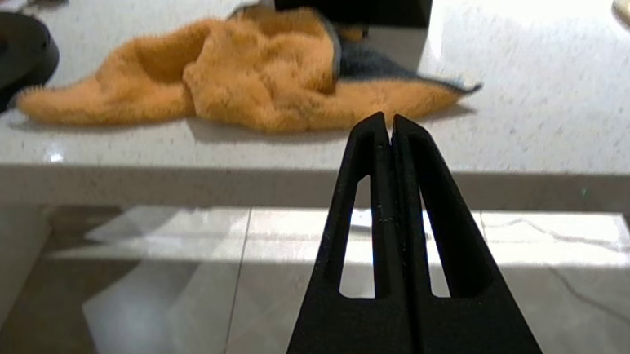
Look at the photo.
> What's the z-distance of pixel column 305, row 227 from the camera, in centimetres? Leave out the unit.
136.7
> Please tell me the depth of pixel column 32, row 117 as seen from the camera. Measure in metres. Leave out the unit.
0.327
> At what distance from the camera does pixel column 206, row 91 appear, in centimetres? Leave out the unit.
31.7
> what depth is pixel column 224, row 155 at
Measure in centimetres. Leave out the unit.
31.2
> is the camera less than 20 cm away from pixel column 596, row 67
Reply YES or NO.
NO
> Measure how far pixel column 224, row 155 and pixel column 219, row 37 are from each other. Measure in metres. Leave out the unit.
0.079
